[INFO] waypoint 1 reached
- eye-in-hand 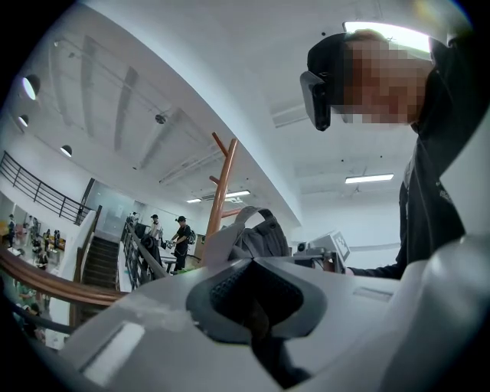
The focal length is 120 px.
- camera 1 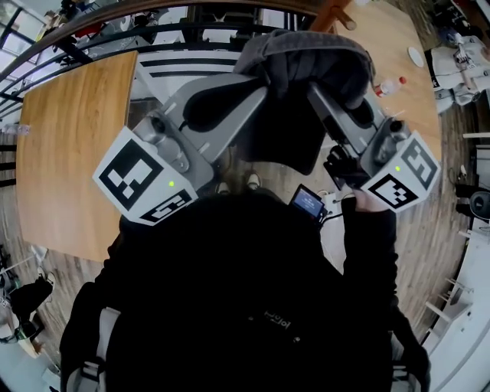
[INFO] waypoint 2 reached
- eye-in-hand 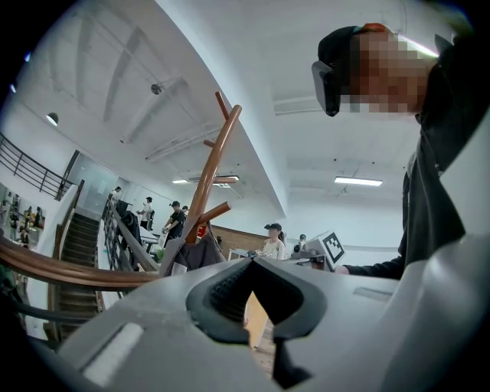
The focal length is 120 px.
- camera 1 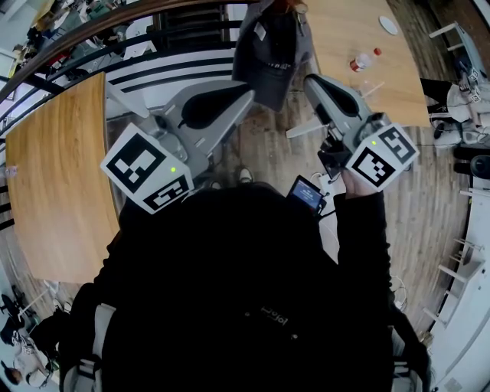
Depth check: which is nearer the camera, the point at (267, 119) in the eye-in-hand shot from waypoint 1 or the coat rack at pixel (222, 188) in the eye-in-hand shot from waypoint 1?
the coat rack at pixel (222, 188) in the eye-in-hand shot from waypoint 1
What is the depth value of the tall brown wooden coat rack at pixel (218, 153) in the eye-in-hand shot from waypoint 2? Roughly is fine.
0.3 meters
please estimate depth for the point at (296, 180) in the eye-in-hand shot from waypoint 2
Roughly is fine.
3.8 meters
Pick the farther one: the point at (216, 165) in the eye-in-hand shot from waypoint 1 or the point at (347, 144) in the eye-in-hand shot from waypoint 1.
the point at (216, 165) in the eye-in-hand shot from waypoint 1
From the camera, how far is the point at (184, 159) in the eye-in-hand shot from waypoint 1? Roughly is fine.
3.4 meters
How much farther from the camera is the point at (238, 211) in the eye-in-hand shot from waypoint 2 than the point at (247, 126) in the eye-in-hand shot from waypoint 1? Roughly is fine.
3.7 meters
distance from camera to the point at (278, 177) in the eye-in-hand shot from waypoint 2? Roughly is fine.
2.3 meters
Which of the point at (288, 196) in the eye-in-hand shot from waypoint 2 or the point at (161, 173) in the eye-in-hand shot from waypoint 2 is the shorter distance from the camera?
the point at (288, 196) in the eye-in-hand shot from waypoint 2
